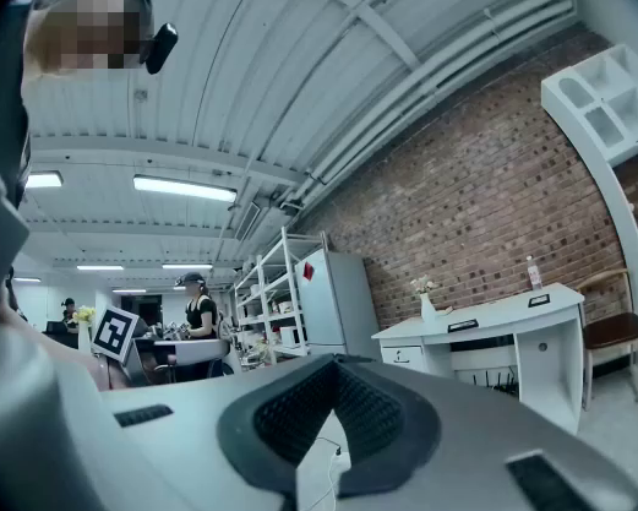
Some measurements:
<question>What's the difference between how far the spot at [369, 199] is and how far the spot at [440, 287] is from the camera?</question>
<answer>about 0.65 m</answer>
<question>which one closer to camera, the spot at [266, 227] or the spot at [277, 284]?</question>
<answer>the spot at [277, 284]</answer>
<question>Please compute the straight-line distance between the spot at [440, 287] and the spot at [369, 199].</question>
<answer>about 1.21 m</answer>
